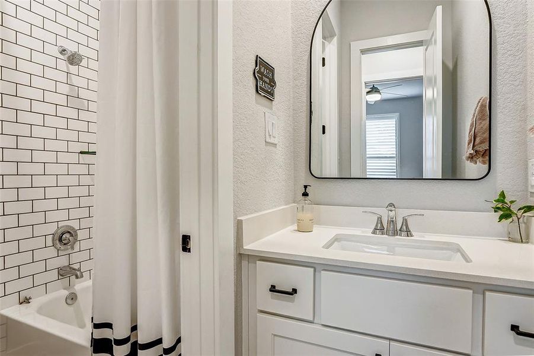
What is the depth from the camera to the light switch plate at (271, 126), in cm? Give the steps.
Opposite edges: (270, 113), (271, 143)
Actual span across the line of sight ≈ 13.2 cm
Apparent span = √((271 − 270)² + (143 − 113)²) = 30 px
Focal length ≈ 300 px
Depth = focal length × actual span / apparent span = 300 × 13.2 / 30 = 132.0 cm
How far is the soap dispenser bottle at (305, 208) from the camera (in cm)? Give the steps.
Opposite edges: (305, 184), (305, 232)
Actual span across the line of sight ≈ 22.3 cm
Apparent span = 232 − 184 = 48 px
Depth = focal length × actual span / apparent span = 300 × 22.3 / 48 = 139.4 cm
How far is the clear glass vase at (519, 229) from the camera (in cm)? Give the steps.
Opposite edges: (523, 215), (523, 243)
Actual span across the line of sight ≈ 10.9 cm
Apparent span = 243 − 215 = 28 px
Depth = focal length × actual span / apparent span = 300 × 10.9 / 28 = 116.8 cm
